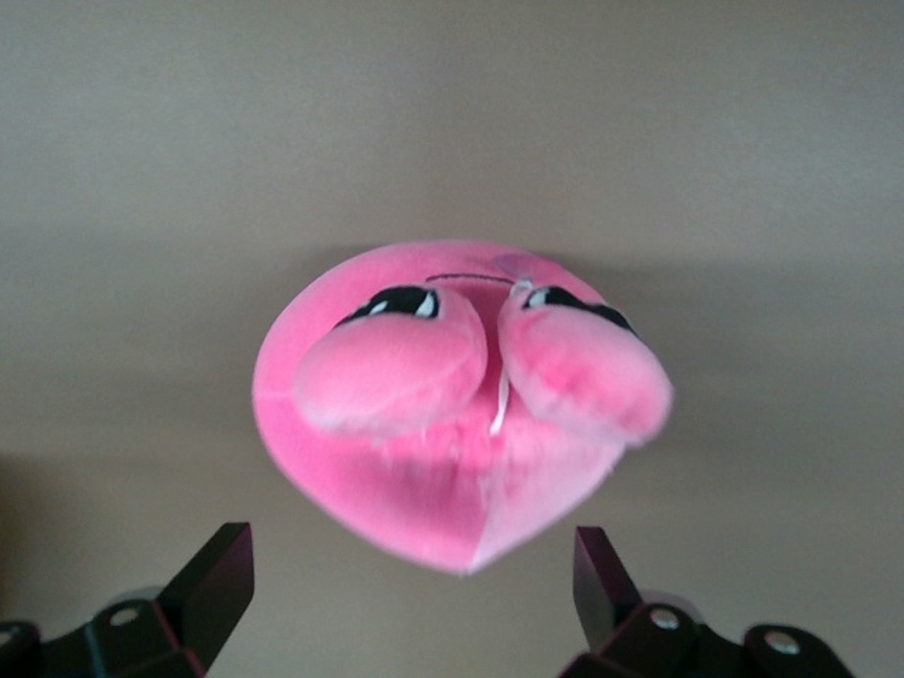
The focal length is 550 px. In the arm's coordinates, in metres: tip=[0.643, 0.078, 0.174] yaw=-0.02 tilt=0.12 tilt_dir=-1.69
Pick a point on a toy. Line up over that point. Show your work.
Toy: pixel (461, 404)
Going straight down, the gripper lands at: (427, 472)
Gap right in the image ≈ 0.012 m
Gap up in the image ≈ 0.041 m
Image right, in the arm's axes = (cos(yaw), sin(yaw)) = (cos(-0.02), sin(-0.02)) = (1.000, -0.020)
Image up, in the arm's axes = (-sin(yaw), cos(yaw)) = (0.020, 1.000)
Move = gap right × image right + gap up × image up = 0.012 × (1.000, -0.020) + 0.041 × (0.020, 1.000) = (0.013, 0.041) m
Goal = tip + move = (0.643, 0.078) + (0.013, 0.041) = (0.656, 0.119) m
Length of the move = √(0.013² + 0.041²) = 0.043 m
Already lined up (within 0.02 m)? 0.043 ≥ 0.02, so no
